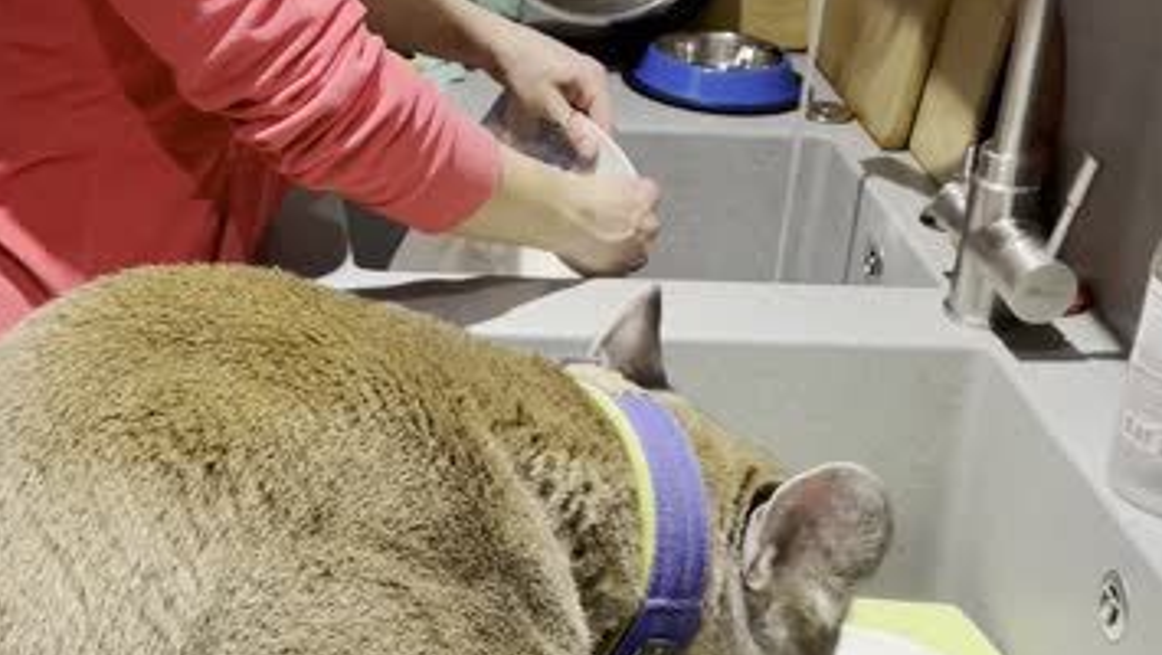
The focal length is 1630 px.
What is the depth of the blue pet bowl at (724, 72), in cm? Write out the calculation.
Edge pixels: (627, 74), (799, 74)
Physical size ≈ 14.8 cm
Size in pixels = 799 − 627 = 172 px
Distance = focal length × physical size ÷ size in pixels = 1630 × 14.8 ÷ 172 = 140.3 cm
